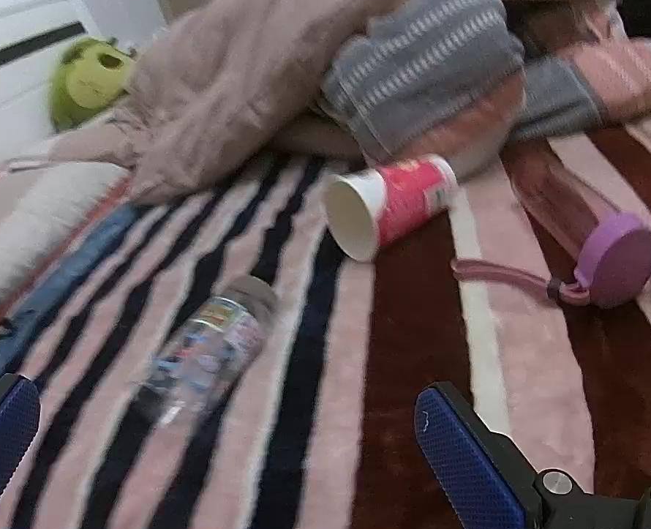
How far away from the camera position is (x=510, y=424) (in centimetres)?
25.3

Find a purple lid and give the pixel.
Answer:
(618, 262)

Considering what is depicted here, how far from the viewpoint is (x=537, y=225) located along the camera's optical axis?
39.7 cm

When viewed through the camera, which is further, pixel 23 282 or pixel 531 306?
pixel 23 282

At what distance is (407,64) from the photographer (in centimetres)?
47.2

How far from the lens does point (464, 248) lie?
403mm

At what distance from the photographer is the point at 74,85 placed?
1.050m

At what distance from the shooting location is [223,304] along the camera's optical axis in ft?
1.198

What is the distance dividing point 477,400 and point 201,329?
212 mm

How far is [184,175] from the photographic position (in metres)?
0.673

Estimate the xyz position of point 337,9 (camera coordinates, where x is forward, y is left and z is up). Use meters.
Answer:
(0.533, -0.032, 0.337)

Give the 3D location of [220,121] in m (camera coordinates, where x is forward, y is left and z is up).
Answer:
(0.639, 0.152, 0.215)

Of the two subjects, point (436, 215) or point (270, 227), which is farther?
point (270, 227)

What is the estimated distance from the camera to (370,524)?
0.231 m

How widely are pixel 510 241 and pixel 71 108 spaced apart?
3.861 ft

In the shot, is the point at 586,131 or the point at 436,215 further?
the point at 586,131

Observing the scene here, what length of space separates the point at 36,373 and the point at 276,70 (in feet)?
1.643

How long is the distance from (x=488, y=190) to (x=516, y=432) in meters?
0.295
